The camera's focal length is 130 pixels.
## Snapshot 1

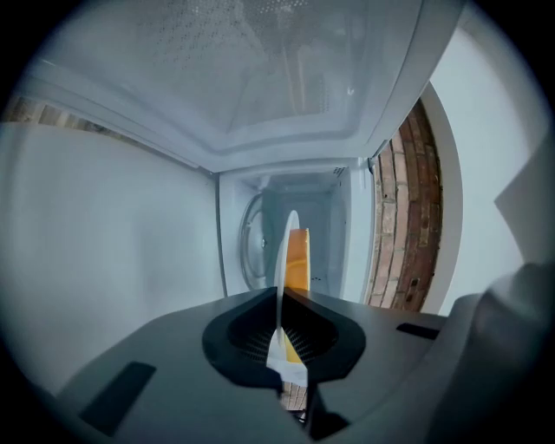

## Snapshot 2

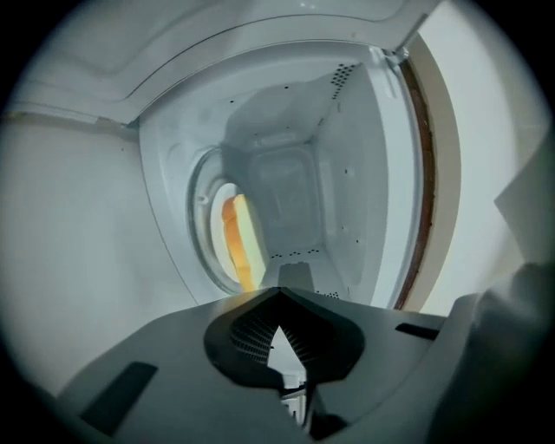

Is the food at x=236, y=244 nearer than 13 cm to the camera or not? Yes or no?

No.

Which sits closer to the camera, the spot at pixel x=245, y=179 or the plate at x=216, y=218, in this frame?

The plate at x=216, y=218.

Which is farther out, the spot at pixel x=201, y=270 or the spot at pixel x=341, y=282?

The spot at pixel x=341, y=282.

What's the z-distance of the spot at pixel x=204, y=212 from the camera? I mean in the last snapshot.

13.8 cm.

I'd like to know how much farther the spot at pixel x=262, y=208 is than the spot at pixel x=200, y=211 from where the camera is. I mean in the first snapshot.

14.1 cm.

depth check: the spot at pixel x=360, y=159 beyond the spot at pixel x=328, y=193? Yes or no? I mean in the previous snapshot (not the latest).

No.

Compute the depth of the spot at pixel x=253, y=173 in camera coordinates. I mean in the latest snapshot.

32.0 cm.

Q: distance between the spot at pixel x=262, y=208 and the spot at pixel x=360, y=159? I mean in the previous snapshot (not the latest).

23.6 cm.

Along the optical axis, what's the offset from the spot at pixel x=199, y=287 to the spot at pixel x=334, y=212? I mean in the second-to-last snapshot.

17.5 cm.

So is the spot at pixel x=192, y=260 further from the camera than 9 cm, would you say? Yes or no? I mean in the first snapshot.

Yes.

